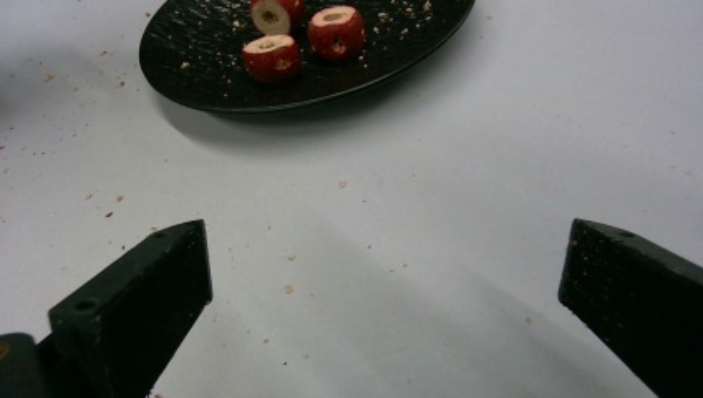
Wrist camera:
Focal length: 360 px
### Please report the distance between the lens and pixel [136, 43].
roughly 269 mm

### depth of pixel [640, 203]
roughly 131 mm

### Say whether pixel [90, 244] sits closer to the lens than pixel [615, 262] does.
no

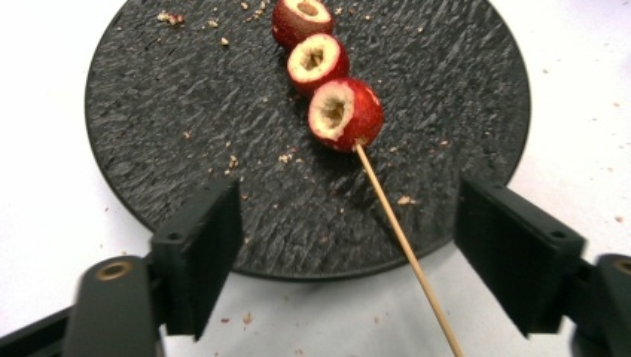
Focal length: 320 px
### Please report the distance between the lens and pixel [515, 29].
roughly 199 mm

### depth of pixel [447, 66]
roughly 167 mm

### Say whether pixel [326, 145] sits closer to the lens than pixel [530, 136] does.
yes

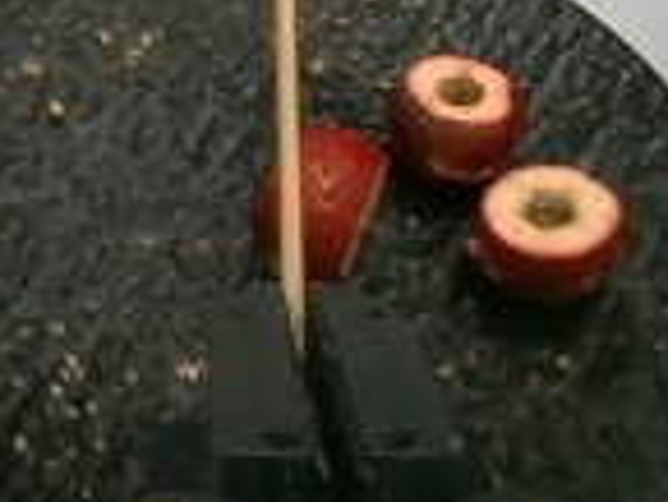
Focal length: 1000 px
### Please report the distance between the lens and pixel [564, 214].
roughly 218 mm

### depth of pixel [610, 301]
roughly 216 mm

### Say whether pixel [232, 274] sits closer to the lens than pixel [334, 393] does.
no

